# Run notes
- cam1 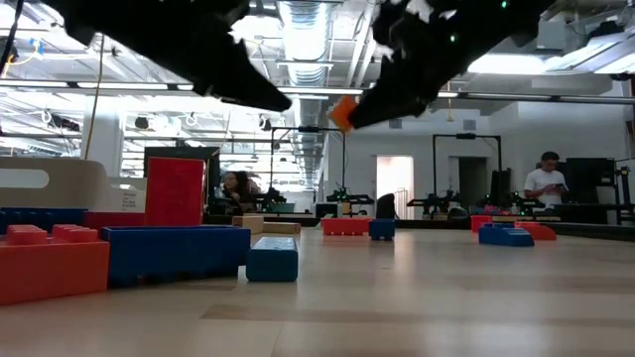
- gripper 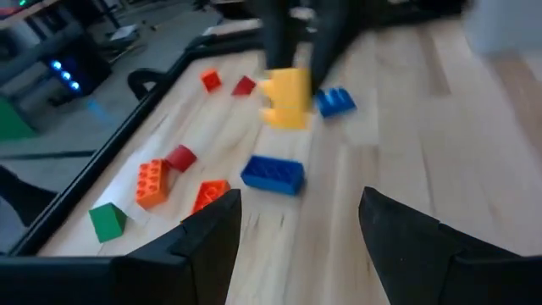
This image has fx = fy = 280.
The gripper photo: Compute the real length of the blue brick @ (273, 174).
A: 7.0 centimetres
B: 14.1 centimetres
A
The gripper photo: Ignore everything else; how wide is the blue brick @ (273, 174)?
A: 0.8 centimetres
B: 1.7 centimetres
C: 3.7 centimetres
C
